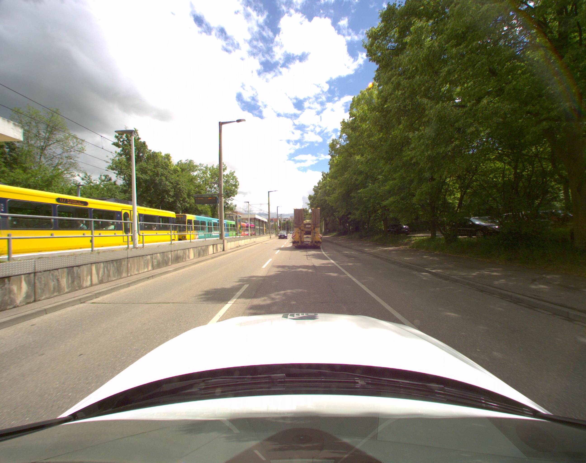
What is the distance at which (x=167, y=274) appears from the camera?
7.73 m

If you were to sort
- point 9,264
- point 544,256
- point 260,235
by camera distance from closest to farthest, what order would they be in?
1. point 9,264
2. point 544,256
3. point 260,235

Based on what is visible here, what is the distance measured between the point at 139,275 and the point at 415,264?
1013 centimetres

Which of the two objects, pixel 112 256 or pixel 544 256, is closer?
pixel 112 256

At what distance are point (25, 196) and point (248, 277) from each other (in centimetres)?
996

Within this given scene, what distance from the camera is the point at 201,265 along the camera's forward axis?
393 inches

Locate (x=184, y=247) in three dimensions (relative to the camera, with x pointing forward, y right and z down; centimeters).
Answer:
(1040, -535, 81)

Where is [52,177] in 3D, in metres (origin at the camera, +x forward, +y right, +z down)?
(16.84, -18.80, -4.00)

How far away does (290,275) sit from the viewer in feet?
24.7

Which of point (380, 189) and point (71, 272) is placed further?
point (380, 189)

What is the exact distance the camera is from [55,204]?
993cm

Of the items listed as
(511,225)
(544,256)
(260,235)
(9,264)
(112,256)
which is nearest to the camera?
(9,264)

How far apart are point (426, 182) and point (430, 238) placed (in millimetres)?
7112

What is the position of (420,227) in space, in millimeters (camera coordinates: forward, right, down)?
(29868, 16766, -307)

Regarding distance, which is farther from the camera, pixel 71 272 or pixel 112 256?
pixel 112 256

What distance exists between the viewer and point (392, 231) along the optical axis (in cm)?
2163

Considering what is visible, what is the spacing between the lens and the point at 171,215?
19155 mm

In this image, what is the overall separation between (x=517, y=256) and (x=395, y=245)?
8312 mm

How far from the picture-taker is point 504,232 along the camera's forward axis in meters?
9.07

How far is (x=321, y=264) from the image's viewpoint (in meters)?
10.1

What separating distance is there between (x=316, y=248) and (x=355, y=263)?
9345mm

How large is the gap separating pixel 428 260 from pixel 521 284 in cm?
425

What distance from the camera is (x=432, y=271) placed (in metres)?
7.73
